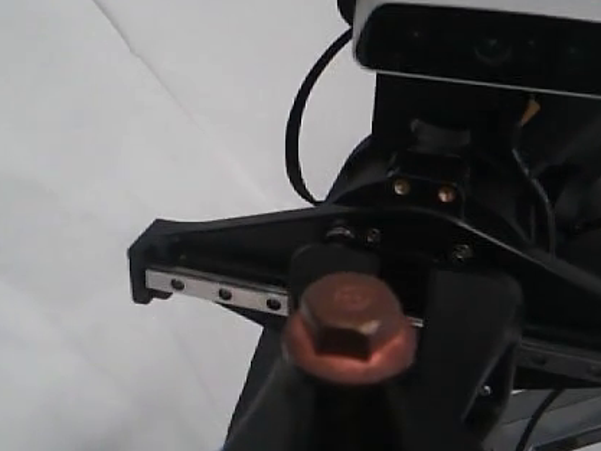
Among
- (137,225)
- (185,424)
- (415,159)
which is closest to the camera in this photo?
(415,159)

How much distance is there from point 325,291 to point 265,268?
0.127 meters

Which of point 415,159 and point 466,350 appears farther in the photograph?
point 415,159

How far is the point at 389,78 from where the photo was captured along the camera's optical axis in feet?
0.684

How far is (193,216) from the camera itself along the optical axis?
0.666 metres

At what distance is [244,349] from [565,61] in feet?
1.558

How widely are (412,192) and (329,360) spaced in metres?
0.117

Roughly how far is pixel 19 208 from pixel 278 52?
1.062 ft

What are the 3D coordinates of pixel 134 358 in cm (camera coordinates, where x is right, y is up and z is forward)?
(-11.5, -9.2, 50.6)

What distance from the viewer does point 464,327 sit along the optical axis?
18.4cm

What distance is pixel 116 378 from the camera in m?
0.483

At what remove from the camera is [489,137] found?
0.220 meters

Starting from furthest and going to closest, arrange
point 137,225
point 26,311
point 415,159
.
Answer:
point 137,225 > point 26,311 > point 415,159

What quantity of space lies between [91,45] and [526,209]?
1.829ft

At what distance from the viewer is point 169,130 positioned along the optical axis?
71.6 centimetres

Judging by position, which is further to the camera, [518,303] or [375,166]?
[375,166]

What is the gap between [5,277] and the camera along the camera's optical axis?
45.7 centimetres

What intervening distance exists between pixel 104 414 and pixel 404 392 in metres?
0.397

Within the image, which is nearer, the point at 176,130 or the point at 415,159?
the point at 415,159

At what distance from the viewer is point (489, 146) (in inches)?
8.73

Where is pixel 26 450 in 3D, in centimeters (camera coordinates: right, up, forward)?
(-14.9, -12.3, 40.4)

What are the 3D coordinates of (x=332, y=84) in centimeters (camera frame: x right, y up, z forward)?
(3.2, 14.4, 72.3)

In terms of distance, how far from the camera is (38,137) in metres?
0.554
